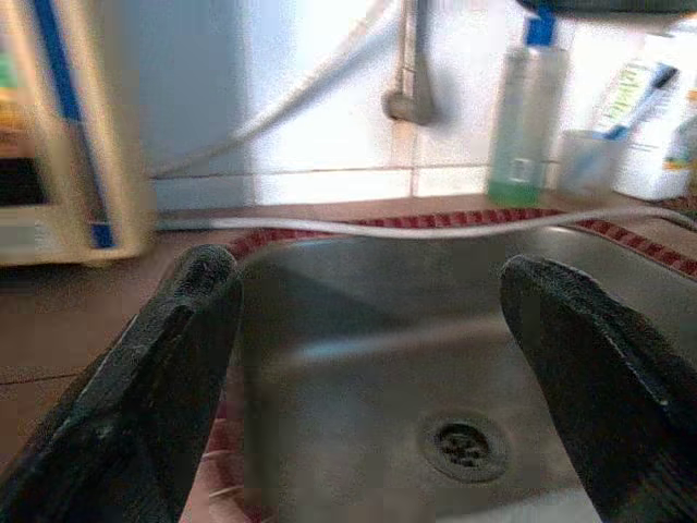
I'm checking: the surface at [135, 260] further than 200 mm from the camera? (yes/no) Yes
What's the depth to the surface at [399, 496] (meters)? 0.357 m
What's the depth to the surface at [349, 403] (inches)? 16.9 in
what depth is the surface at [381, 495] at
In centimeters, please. 35.6 cm
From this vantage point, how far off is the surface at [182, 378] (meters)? 0.068 m
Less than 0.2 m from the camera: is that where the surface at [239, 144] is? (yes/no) No
